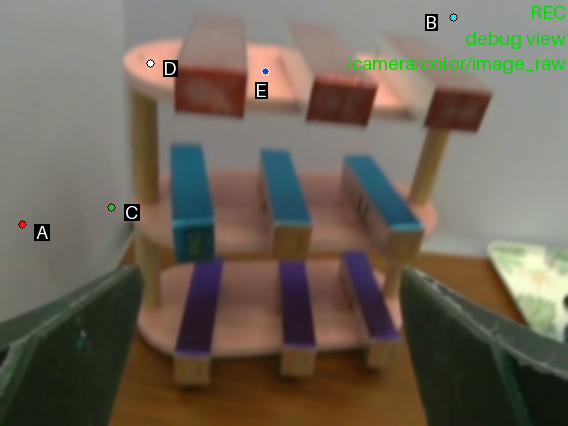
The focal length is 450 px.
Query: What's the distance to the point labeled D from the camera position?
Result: About 444mm from the camera.
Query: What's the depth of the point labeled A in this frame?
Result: The point labeled A sits about 503mm away.
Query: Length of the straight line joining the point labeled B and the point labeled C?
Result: Approximately 655mm.
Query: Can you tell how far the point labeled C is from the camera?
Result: Roughly 775mm.
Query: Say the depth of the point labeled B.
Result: Depth: 708mm.
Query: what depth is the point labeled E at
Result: 475mm, roughly.
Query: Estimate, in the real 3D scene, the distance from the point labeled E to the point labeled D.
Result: Around 118mm, point to point.
